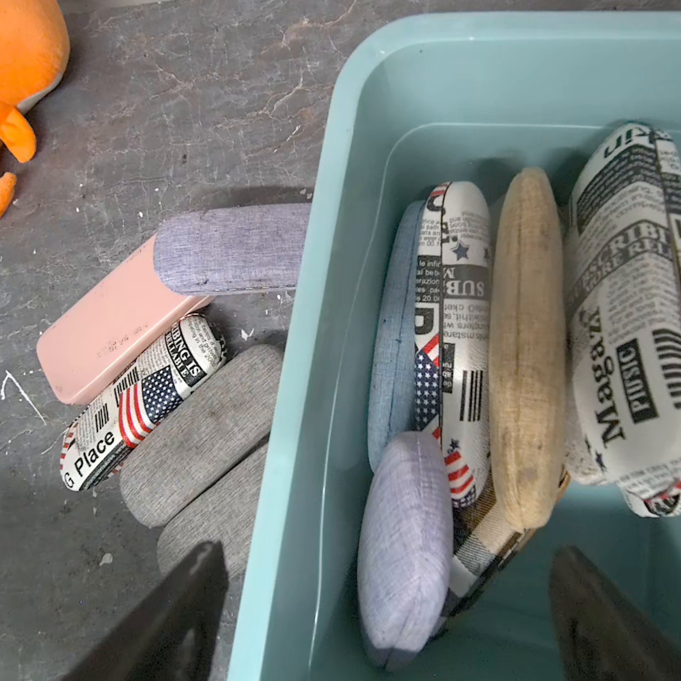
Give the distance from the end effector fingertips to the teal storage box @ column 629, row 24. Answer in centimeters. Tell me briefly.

Something like 20.3 cm.

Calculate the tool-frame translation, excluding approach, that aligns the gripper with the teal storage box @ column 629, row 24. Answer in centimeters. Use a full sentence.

It's 9.4 cm right and 11.0 cm up in the gripper's frame.

